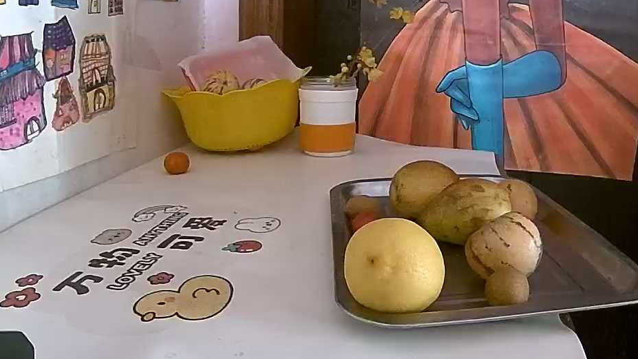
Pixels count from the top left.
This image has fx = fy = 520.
(1) Between the larger tan fruit seen at (394,271) and the metal tray seen at (581,271), which is at greater depth?
Solution: the metal tray
(2) For a two-finger grasp, how wide is the larger tan fruit seen at (394,271)?
Solution: around 5.3 cm
(3) Find the distance between the orange-and-white cup seen at (330,109) and the camera.
Solution: around 67.1 cm
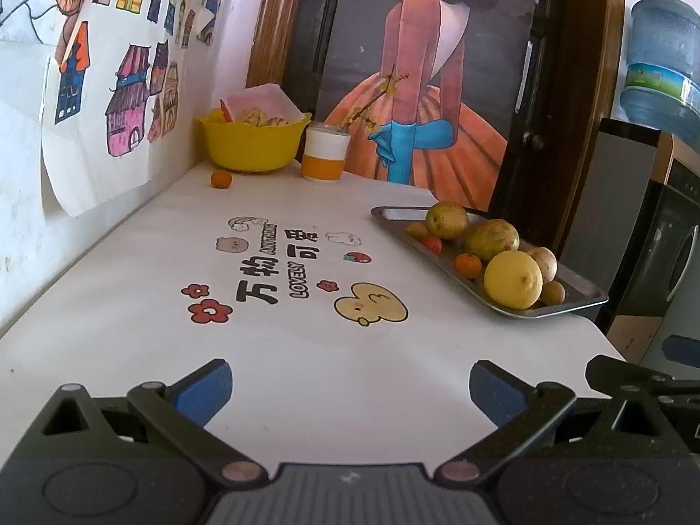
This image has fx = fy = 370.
(4) Between the yellow bowl seen at (237,147) and the small red fruit seen at (432,242), which is at greater depth?
Solution: the yellow bowl
(5) Find the distance between the orange-and-white cup seen at (326,145) and the camera.
Solution: around 63.3 cm
